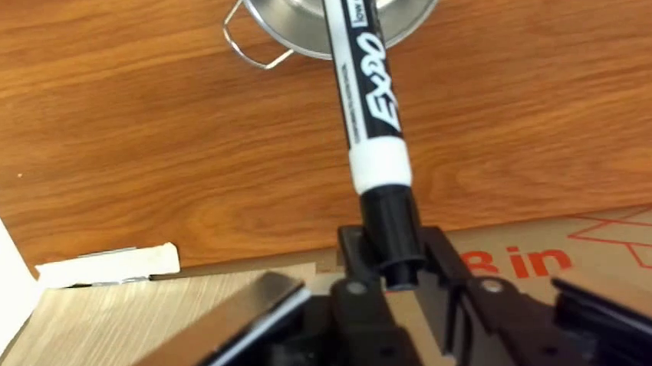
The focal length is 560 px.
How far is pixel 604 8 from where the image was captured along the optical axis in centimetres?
32.1

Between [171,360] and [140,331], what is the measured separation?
30.2 cm

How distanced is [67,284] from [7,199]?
8.1 cm

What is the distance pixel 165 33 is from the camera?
1.129 ft

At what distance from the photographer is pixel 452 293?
0.442 feet

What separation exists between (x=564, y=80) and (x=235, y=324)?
293 mm

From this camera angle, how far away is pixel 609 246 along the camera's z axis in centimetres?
34.3

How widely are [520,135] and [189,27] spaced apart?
21.5cm

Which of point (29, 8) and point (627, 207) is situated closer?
point (29, 8)

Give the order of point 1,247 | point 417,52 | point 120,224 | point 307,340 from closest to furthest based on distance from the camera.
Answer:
point 307,340, point 417,52, point 120,224, point 1,247

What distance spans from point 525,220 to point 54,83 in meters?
0.327

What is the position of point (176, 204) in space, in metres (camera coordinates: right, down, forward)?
(-0.108, 0.015, 0.401)

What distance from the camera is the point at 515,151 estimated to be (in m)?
0.364

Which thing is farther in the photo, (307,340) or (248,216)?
(248,216)

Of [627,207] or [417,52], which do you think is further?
[627,207]

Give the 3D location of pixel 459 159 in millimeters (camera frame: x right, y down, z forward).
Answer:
(86, -15, 369)

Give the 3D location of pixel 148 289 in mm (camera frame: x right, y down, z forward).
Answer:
(-134, 81, 416)

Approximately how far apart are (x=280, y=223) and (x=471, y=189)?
13.4cm

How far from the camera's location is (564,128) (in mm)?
354

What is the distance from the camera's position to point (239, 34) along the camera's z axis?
0.343m

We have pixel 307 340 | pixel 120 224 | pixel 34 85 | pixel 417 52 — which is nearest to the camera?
pixel 307 340

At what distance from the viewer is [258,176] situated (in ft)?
1.269

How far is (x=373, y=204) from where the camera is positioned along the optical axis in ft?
0.543
